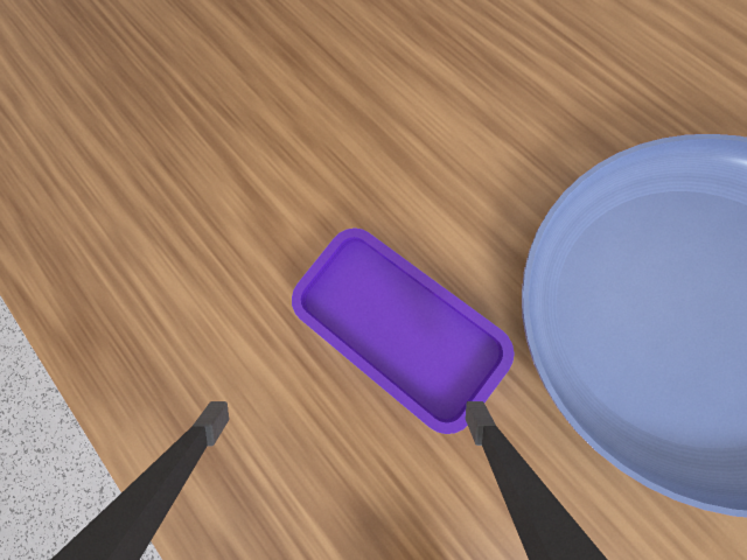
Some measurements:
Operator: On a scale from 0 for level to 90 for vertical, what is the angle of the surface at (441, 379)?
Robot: roughly 0 deg
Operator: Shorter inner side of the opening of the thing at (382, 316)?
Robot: roughly 0.047 m
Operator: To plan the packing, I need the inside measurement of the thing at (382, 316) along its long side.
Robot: roughly 0.096 m
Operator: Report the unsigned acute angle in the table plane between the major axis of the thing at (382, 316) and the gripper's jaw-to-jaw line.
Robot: roughly 38 deg
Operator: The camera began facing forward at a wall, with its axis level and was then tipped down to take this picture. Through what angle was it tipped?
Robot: roughly 78 deg
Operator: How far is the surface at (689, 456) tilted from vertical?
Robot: roughly 68 deg
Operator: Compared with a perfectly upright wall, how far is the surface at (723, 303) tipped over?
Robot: roughly 90 deg
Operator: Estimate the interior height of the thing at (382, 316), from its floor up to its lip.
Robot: roughly 0.009 m
